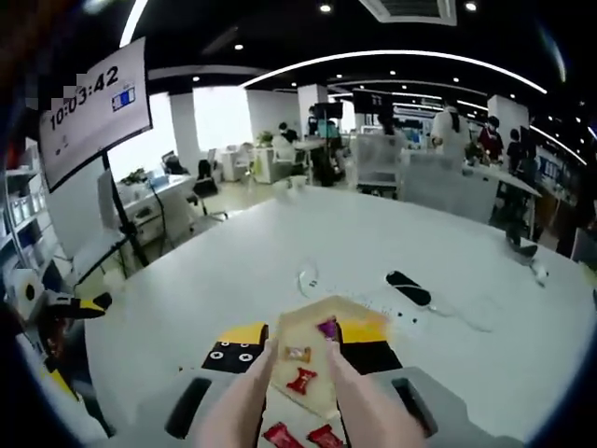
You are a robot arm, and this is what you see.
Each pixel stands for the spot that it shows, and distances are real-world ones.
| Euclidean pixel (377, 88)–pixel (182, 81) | 557 centimeters |
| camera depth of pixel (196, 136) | 399 centimeters |
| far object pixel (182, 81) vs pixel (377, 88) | Pixel (377, 88) |
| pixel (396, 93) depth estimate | 455 centimeters |
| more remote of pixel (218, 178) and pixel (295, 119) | Pixel (295, 119) |
